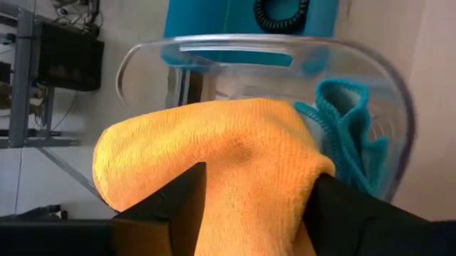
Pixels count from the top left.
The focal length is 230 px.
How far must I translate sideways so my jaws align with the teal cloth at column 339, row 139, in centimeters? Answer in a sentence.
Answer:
In the left-right direction, the teal cloth at column 339, row 139 is displaced from the claw by 4 cm to the right.
